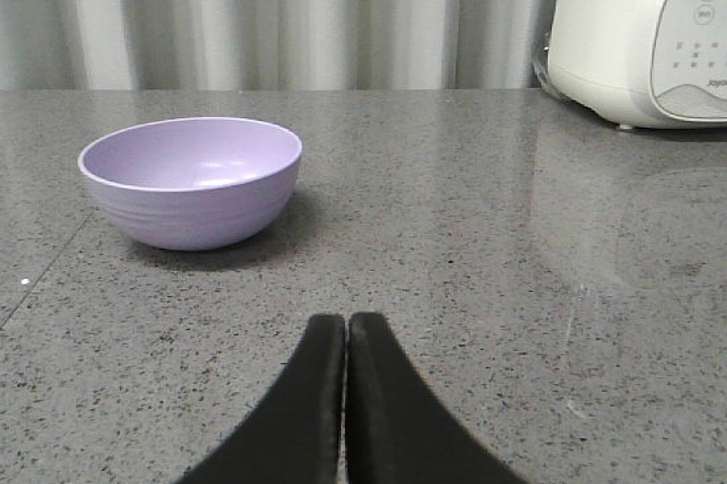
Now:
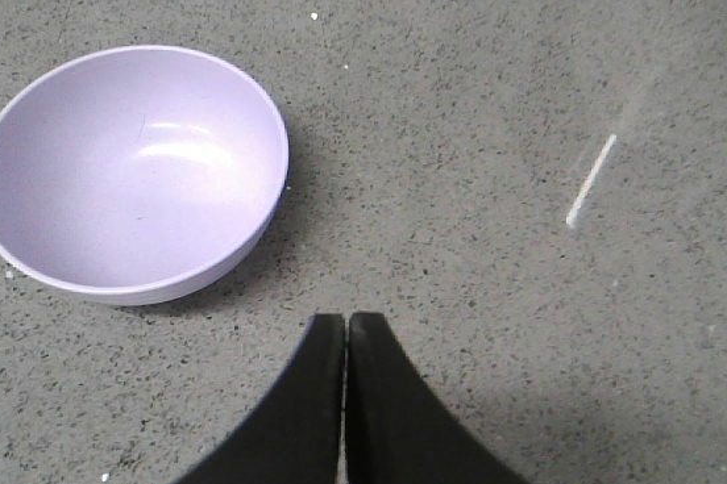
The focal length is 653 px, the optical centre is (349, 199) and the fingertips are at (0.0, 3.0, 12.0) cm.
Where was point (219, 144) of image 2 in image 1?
[250, 169]
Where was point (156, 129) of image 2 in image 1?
[204, 166]
